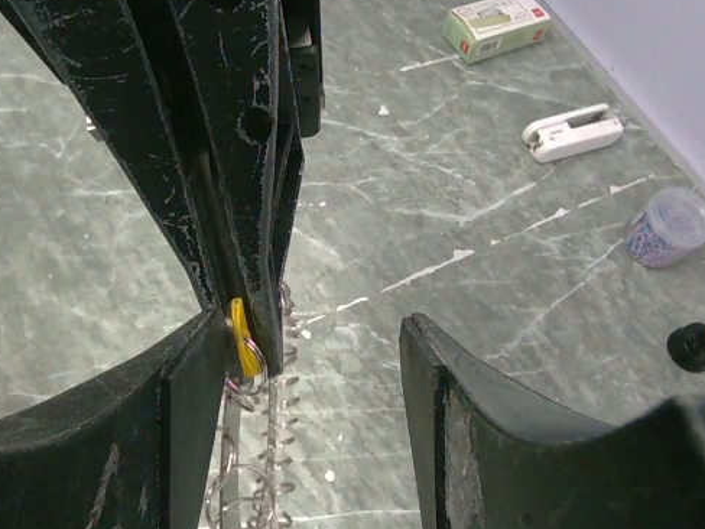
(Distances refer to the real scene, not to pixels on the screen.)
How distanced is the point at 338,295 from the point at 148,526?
408 mm

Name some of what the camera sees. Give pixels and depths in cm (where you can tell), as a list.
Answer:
- yellow-orange key (241, 337): 15.7 cm
- keyring (273, 432)

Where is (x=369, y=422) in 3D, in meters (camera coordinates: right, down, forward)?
(0.013, 0.123, 0.446)

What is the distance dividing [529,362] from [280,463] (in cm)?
22.4

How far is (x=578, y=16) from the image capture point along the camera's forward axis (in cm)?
69.6

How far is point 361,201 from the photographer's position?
0.539 meters

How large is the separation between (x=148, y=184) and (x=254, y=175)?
0.088 feet

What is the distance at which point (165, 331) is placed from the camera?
17.92 inches

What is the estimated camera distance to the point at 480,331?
0.496 meters

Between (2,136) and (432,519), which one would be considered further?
(2,136)

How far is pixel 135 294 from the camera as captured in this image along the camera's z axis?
1.527 feet

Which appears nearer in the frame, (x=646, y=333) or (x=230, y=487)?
(x=230, y=487)

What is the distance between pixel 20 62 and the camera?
556 mm

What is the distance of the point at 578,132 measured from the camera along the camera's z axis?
58.1 cm

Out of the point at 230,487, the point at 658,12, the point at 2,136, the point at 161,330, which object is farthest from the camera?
the point at 658,12

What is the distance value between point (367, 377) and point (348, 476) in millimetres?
77

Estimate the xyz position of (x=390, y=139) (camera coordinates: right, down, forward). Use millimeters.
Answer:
(39, -127, 577)

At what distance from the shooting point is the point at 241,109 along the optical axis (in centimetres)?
13.1
